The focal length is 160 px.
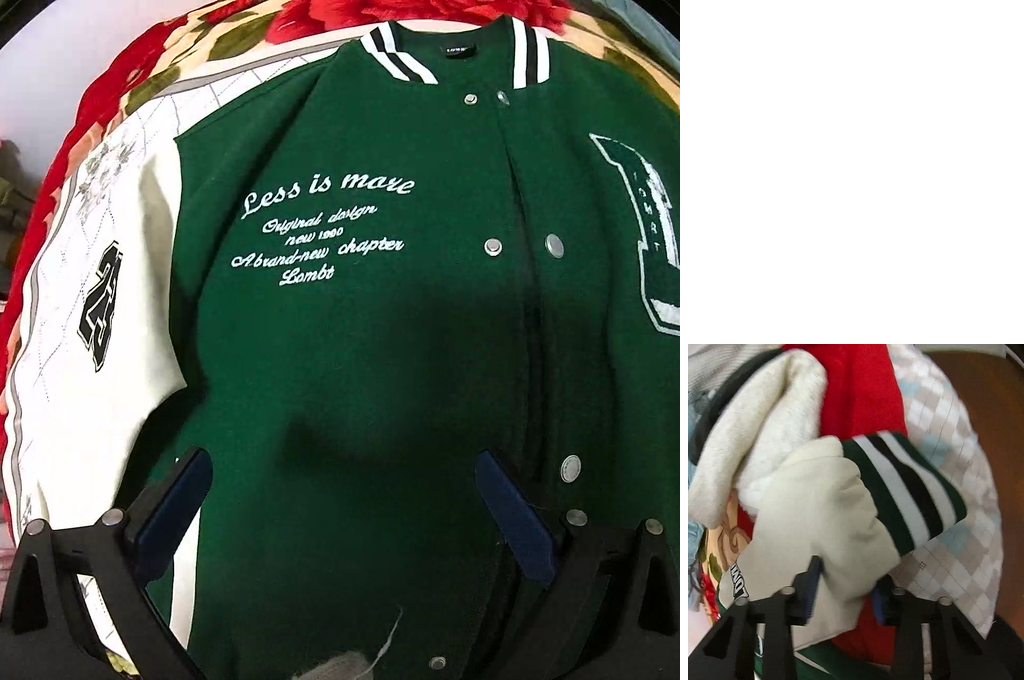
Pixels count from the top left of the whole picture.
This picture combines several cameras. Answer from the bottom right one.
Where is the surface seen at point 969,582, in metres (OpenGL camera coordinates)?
(0.106, -0.062, -0.105)

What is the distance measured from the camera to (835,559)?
101 millimetres

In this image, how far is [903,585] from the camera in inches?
5.20

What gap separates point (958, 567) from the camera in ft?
0.37

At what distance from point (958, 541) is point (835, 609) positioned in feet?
0.38

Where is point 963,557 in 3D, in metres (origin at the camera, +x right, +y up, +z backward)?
(0.096, -0.038, -0.112)

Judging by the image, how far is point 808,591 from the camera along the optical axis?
7.4cm

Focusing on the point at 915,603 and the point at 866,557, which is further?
the point at 866,557

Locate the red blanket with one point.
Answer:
[864,390]

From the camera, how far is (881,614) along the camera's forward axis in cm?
6.6

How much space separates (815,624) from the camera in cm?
9.8

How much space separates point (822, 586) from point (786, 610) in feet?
0.15

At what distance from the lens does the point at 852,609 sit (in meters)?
0.10

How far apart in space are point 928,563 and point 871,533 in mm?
68

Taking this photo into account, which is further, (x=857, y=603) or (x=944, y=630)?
(x=857, y=603)

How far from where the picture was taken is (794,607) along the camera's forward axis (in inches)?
2.49

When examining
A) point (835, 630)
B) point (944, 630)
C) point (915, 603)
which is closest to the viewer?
point (944, 630)

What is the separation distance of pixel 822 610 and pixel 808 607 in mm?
45
